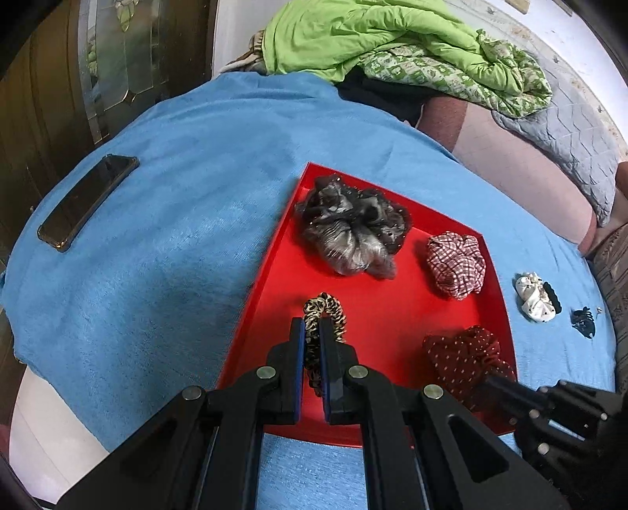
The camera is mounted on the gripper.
Input: Estimate depth: the red checked scrunchie at pixel [457, 267].
Output: Looks like 19.6 cm.
Input: Which is closer: the leopard-print scrunchie at pixel [328, 310], the blue towel at pixel [157, 235]?
Output: The leopard-print scrunchie is closer to the camera.
Input: Depth-wise, which is further back, the grey scrunchie at pixel [353, 228] or the dark red dotted scrunchie at pixel [467, 361]?
Output: Farther: the grey scrunchie
Input: Would you say pixel [203, 325] or the red tray at pixel [393, 310] is farther from the camera?
Output: The red tray at pixel [393, 310], I'd say.
Input: Could you figure out which of pixel [153, 183] and pixel [502, 262] is farther away?
Output: pixel [502, 262]
Input: Depth-wise, pixel [444, 131] or pixel [481, 210]: which comes first?
Output: Closer: pixel [481, 210]
Input: Give me the depth of pixel [379, 99].
Output: The depth is 51.0 cm.
